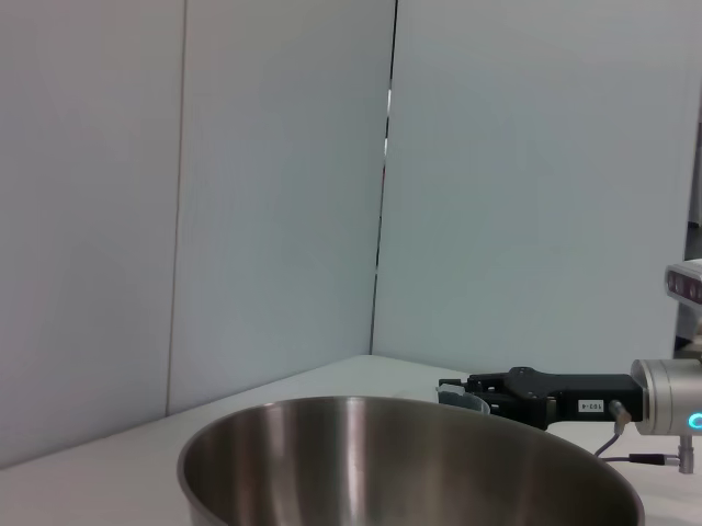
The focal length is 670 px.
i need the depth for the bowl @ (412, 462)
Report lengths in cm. Around 41.7 centimeters.
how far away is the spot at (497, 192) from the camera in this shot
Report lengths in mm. The depth is 934 millimeters.
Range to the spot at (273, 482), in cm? Roughly 38.7 centimeters.
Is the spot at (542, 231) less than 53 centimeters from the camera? No.
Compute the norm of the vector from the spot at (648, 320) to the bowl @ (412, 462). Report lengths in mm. Just about 544 millimeters.
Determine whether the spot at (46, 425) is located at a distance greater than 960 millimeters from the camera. No.
